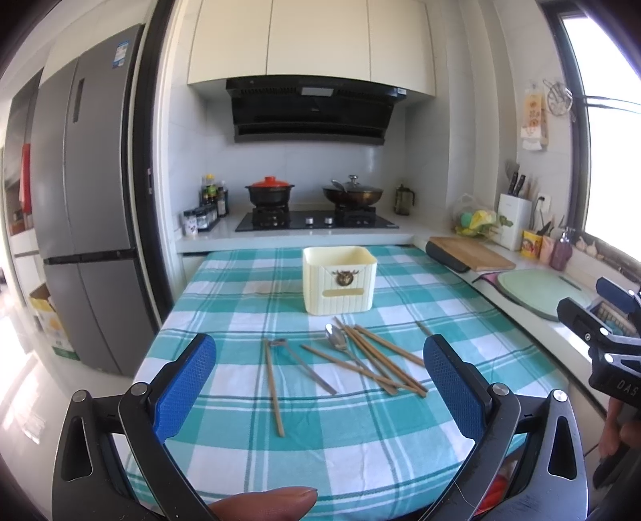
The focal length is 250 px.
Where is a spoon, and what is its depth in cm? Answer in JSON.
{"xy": [337, 339], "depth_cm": 46.4}
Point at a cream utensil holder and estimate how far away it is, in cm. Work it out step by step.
Position in the image: (339, 275)
Opposite edges: (303, 281), (374, 279)
Size in pixels = √((374 − 303)² + (281 − 279)²) = 71 px
Actual size ≈ 16.1 cm
Depth = focal length × actual size / size in pixels = 250 × 16.1 / 71 = 56.7 cm
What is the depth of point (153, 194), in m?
0.746
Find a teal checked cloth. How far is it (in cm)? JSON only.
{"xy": [377, 455], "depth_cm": 24.6}
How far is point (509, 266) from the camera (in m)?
0.660
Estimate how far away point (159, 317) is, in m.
0.933
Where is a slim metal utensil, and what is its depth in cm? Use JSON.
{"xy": [315, 377], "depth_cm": 39.1}
